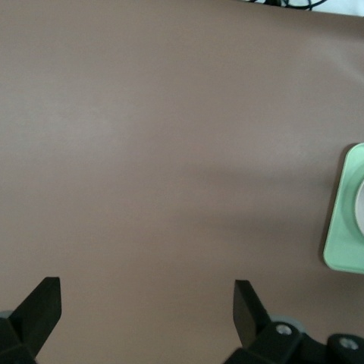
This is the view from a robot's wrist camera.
3D distance between the spot at (123, 310) and the spot at (59, 245) (mm): 192
distance camera to the spot at (223, 134) (mm): 588
the spot at (238, 35) range from camera (mm): 569
the spot at (27, 270) depth (mm): 582
the spot at (139, 235) depth (from camera) (mm): 595
the spot at (59, 245) camera distance (mm): 582
the spot at (330, 217) depth (from camera) (mm): 625
